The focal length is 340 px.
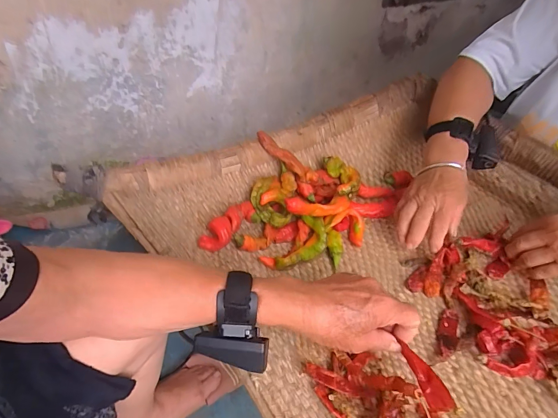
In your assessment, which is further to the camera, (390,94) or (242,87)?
(242,87)

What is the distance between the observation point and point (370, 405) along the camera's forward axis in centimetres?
35.1

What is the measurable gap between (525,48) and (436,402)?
1.754 ft

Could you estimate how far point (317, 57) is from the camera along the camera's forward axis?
1086 millimetres

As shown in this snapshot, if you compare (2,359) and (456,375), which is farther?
(456,375)

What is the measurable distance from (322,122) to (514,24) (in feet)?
1.005

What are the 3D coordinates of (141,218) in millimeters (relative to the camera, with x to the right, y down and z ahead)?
(-189, 13, 445)

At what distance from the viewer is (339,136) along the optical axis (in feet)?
2.000

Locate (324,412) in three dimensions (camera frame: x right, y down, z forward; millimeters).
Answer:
(42, 198, 336)

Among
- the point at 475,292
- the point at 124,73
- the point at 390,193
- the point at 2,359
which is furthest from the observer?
the point at 124,73

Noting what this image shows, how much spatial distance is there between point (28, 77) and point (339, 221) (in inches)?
26.96

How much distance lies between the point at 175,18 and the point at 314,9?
0.383 m

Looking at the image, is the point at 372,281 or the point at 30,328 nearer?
the point at 30,328

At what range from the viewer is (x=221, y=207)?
507mm

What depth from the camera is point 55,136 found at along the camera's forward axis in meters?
0.745

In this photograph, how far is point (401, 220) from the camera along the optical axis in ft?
1.659

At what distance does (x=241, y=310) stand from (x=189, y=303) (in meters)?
0.047

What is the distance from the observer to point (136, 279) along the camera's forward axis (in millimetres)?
271

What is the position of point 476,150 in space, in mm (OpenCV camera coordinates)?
(296, -90, 559)

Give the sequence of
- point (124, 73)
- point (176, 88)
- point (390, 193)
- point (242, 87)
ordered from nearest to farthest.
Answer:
point (390, 193) → point (124, 73) → point (176, 88) → point (242, 87)

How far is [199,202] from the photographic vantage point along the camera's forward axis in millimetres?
492

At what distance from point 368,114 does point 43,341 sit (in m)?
0.575

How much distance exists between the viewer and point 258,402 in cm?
32.6
